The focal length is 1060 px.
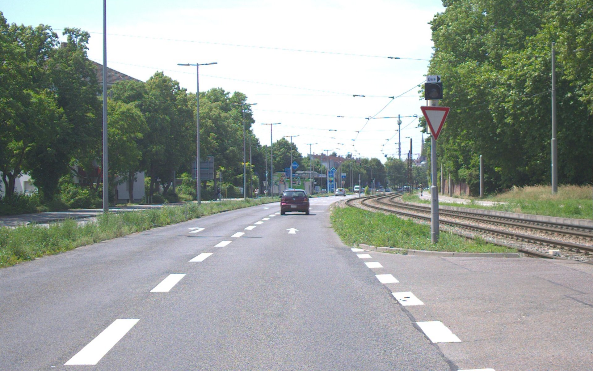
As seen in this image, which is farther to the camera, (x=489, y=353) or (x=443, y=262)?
(x=443, y=262)

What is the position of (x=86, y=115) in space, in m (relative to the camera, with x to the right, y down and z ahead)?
(-14.97, -4.72, 75.94)

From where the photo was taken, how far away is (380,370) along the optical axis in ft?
28.2

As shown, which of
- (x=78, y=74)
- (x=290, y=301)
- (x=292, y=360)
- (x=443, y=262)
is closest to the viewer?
(x=292, y=360)

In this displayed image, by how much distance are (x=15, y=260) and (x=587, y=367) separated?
14601mm

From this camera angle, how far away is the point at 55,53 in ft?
255

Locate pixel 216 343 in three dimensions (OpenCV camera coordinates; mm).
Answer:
(-760, 1547, 10238)

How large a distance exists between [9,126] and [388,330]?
51839mm

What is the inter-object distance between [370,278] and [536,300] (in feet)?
15.5

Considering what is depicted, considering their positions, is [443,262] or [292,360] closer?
[292,360]

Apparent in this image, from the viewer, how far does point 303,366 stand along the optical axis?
8791 millimetres

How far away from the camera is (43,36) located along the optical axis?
7657 cm

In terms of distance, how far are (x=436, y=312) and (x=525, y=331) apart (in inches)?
79.4

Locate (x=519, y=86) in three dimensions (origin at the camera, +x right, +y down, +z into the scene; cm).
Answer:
(1689, -710, 7945)

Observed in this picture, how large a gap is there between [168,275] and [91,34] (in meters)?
62.7

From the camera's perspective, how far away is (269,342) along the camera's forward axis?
10262 millimetres

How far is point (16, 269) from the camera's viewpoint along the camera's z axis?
65.8 ft

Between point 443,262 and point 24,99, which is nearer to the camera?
point 443,262

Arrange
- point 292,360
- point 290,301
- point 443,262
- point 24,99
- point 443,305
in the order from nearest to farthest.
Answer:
point 292,360 → point 443,305 → point 290,301 → point 443,262 → point 24,99

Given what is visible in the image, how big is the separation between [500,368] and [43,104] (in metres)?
62.1

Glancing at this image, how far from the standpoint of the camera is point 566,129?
219 feet

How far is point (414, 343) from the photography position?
10.0 meters

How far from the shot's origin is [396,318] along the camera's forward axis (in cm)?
1185
